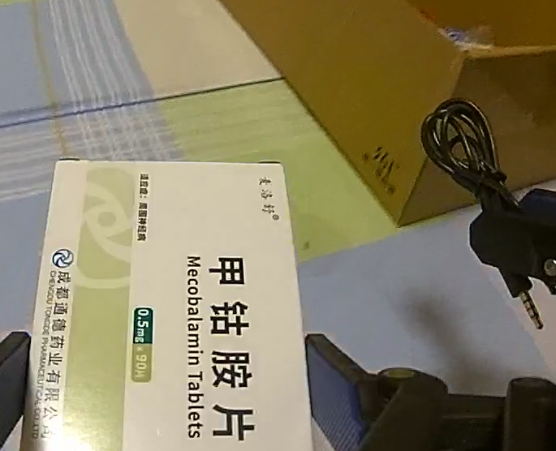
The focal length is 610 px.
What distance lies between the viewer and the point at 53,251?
0.153 m

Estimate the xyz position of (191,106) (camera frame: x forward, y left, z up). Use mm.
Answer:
(440, 63, 88)

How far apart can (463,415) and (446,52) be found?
0.253m

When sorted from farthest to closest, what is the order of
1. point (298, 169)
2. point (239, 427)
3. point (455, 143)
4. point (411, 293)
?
point (298, 169)
point (411, 293)
point (455, 143)
point (239, 427)

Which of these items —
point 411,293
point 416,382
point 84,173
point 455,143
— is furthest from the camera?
point 411,293

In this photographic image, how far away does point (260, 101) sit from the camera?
458mm

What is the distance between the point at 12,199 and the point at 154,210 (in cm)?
22.3

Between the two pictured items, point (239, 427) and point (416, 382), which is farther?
point (239, 427)

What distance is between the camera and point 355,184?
41.2 centimetres

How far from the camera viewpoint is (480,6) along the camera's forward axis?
0.532 metres

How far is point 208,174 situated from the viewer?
176 millimetres

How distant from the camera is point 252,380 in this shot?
144 mm

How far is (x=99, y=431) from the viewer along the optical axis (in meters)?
0.130

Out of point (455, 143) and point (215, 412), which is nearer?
point (215, 412)

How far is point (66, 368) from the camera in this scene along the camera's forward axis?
13.7 centimetres

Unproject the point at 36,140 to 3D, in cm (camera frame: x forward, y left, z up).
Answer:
(38.7, 16.3, 5.8)

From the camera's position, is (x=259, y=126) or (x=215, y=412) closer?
(x=215, y=412)

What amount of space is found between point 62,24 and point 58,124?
0.140 metres

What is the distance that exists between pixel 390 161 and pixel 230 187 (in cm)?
22.6

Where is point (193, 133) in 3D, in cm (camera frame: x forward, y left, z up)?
(41.9, 5.9, 6.5)

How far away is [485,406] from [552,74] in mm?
308

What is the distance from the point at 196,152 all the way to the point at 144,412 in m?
0.289

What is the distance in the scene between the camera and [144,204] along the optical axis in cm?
16.7
